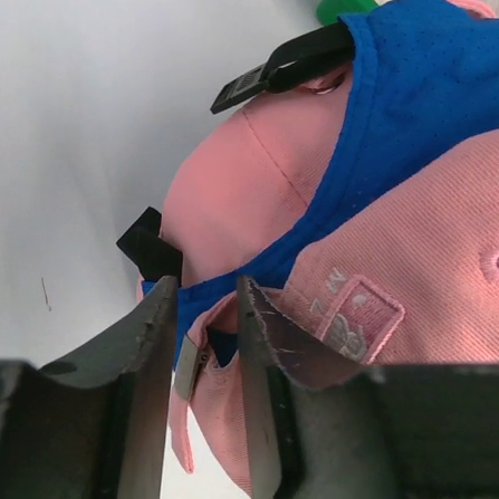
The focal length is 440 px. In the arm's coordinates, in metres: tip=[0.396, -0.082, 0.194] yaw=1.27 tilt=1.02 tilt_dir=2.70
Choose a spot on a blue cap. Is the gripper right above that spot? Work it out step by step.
Blue cap: at (408, 86)
Where the gripper would land: (200, 286)
Gap right in the image ≈ 0.057 m
Gap up in the image ≈ 0.060 m
Image right, in the arm's axes = (cos(yaw), sin(yaw)) = (cos(1.27), sin(1.27)) = (0.296, 0.955)
Image up, in the arm's axes = (-sin(yaw), cos(yaw)) = (-0.955, 0.296)
Move = gap right × image right + gap up × image up = 0.057 × (0.296, 0.955) + 0.060 × (-0.955, 0.296) = (-0.040, 0.072) m
Target = tip + move = (0.396, -0.082) + (-0.040, 0.072) = (0.356, -0.010) m
Length of the move = √((-0.040)² + 0.072²) = 0.082 m
Lined up (within 0.02 m)? 0.082 ≥ 0.02, so no
